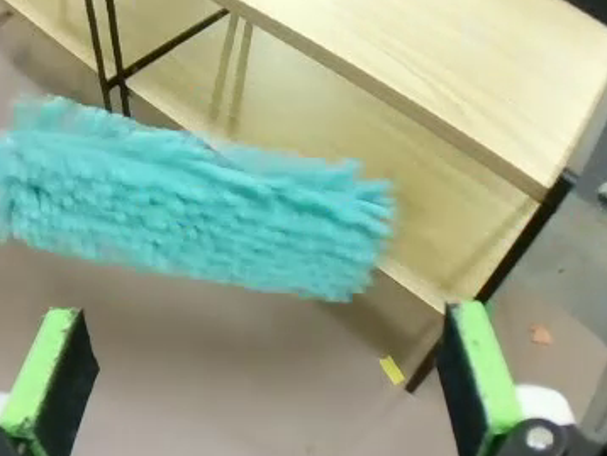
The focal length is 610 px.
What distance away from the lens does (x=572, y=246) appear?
1593 mm

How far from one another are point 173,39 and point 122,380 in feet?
1.200

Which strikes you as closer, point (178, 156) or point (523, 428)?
point (523, 428)

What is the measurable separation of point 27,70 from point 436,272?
25.37 inches

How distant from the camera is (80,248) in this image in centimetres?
38.7

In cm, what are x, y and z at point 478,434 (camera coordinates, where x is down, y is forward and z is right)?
(3.8, 10.6, 3.3)

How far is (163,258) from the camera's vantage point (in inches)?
15.86

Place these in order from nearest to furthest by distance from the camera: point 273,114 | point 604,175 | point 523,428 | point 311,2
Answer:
point 523,428 < point 311,2 < point 273,114 < point 604,175

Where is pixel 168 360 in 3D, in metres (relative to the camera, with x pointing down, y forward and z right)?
(0.136, 0.605, -0.135)

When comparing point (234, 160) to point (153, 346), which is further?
point (153, 346)

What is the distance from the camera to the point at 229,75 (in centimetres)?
61.5

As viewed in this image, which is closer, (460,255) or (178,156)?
(178,156)

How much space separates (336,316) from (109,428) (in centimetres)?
26.3

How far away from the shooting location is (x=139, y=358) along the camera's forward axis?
601 millimetres

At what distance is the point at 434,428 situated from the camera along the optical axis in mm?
596

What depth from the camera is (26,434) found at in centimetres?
9.9

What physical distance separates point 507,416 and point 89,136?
337mm

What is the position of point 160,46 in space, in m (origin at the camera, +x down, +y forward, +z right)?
(-0.195, 0.628, -0.153)

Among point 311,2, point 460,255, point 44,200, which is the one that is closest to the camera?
point 44,200

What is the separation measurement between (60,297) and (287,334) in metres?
0.247

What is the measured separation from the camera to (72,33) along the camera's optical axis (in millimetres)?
627

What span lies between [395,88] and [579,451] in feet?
0.998

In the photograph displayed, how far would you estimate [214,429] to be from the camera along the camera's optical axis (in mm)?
571
